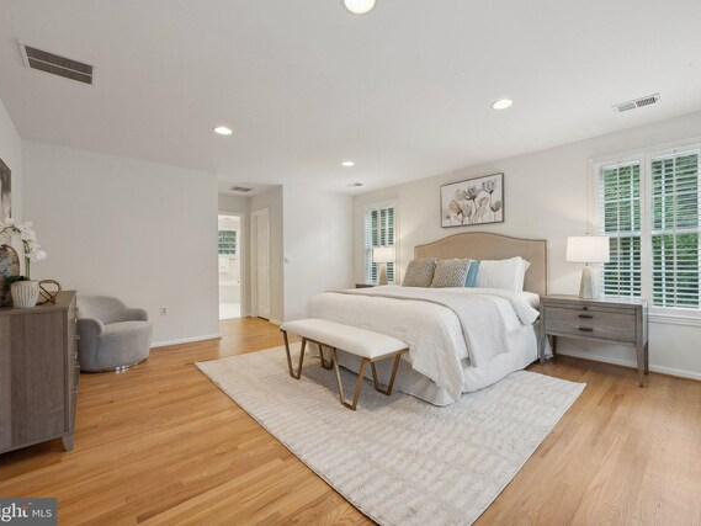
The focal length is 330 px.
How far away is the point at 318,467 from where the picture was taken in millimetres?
1783

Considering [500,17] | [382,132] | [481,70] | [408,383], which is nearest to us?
[500,17]

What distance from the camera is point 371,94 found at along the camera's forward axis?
259 centimetres

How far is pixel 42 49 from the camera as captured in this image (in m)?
2.11

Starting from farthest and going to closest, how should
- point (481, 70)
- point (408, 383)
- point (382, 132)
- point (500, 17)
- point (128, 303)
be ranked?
1. point (128, 303)
2. point (382, 132)
3. point (408, 383)
4. point (481, 70)
5. point (500, 17)

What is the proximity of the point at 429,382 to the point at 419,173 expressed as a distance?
332 centimetres

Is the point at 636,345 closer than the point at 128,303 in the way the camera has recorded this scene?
Yes

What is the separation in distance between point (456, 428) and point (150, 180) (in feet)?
14.8

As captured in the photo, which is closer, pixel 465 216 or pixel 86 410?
pixel 86 410

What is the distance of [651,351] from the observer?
10.1 ft

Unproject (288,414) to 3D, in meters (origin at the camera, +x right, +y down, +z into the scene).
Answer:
(-0.44, 1.09, 2.41)

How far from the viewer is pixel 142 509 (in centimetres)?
155

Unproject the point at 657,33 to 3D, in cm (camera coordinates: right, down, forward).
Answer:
(179, -133, 183)

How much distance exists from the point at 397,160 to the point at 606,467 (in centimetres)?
366

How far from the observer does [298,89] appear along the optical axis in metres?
2.53

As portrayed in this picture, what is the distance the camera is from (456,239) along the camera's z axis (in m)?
4.62

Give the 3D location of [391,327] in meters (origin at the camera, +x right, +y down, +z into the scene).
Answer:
(0.33, 0.51, 2.64)

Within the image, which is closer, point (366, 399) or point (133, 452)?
point (133, 452)

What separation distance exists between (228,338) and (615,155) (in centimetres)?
523

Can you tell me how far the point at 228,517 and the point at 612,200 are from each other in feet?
13.5

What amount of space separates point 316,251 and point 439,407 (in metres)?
4.06

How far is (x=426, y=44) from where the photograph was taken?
6.48ft

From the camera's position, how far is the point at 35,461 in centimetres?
196
